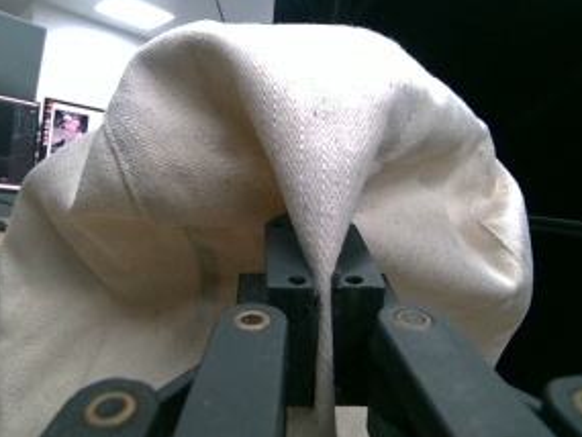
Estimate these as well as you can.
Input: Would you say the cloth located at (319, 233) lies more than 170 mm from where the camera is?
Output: no
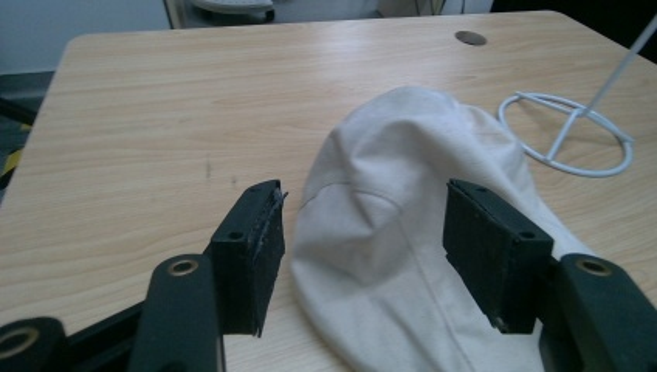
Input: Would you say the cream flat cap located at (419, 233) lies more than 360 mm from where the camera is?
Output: no
